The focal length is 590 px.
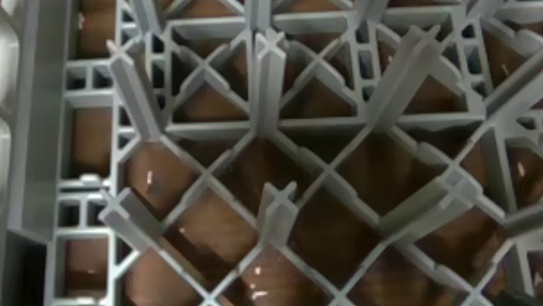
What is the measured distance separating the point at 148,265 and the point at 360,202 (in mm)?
100

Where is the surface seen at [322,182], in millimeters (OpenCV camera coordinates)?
(22, 13, 269)

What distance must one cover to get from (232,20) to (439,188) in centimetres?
13.7

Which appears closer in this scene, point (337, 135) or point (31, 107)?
point (31, 107)

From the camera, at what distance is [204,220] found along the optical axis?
27.5cm

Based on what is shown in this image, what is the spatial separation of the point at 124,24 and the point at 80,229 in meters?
0.105

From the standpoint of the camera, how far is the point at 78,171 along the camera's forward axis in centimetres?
27.3

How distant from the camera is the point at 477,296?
259 millimetres

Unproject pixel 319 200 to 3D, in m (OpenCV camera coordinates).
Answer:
(0.021, 0.022, 0.277)

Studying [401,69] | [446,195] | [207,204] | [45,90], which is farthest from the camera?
[207,204]

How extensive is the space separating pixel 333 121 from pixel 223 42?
0.069m

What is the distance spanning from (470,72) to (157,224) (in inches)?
6.45

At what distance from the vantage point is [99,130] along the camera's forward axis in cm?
27.9

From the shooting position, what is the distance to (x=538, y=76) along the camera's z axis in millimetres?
235

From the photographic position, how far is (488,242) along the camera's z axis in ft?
0.899

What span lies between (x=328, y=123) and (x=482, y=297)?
97mm

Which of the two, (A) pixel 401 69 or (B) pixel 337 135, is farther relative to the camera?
(B) pixel 337 135

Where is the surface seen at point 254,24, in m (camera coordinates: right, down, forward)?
(-0.009, -0.062, 0.280)

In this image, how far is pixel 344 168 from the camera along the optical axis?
279 millimetres

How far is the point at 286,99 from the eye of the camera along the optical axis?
10.93 inches

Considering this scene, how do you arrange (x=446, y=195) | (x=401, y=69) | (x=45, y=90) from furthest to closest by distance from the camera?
(x=45, y=90) → (x=401, y=69) → (x=446, y=195)

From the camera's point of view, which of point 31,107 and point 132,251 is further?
point 132,251

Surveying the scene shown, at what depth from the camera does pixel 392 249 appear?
27.2 cm
